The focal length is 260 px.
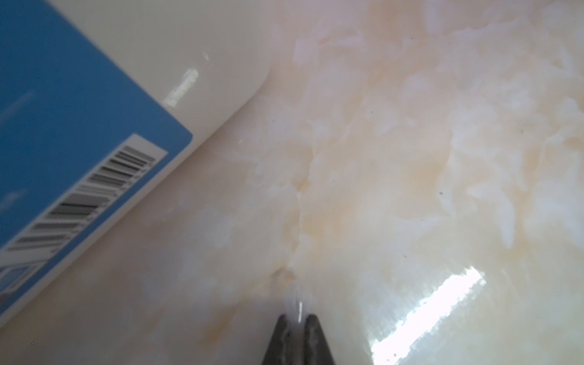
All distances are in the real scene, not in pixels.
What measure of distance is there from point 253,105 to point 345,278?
0.258 feet

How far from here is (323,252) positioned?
4.05 inches

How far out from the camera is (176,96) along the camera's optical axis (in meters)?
0.070

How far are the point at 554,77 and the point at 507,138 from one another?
0.119 feet

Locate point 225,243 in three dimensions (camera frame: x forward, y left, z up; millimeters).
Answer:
(104, 27, -23)

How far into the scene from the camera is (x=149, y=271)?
10.3 cm

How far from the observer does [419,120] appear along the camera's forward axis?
0.365 feet

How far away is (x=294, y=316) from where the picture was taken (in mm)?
99

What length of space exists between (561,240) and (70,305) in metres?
0.198

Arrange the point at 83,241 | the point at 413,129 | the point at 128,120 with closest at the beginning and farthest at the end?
the point at 128,120
the point at 83,241
the point at 413,129

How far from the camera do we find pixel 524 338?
3.78 inches

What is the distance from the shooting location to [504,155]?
4.24 inches

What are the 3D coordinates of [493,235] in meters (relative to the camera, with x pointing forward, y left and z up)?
(0.103, -0.082, -0.020)

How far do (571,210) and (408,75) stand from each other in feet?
0.279

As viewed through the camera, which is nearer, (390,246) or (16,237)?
(16,237)

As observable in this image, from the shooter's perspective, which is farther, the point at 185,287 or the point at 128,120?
the point at 185,287

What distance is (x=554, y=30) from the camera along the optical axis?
117mm

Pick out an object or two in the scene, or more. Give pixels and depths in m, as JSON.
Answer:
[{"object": "blue label", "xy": [40, 114], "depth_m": 0.046}, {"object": "marble table", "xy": [454, 154], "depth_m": 0.108}]
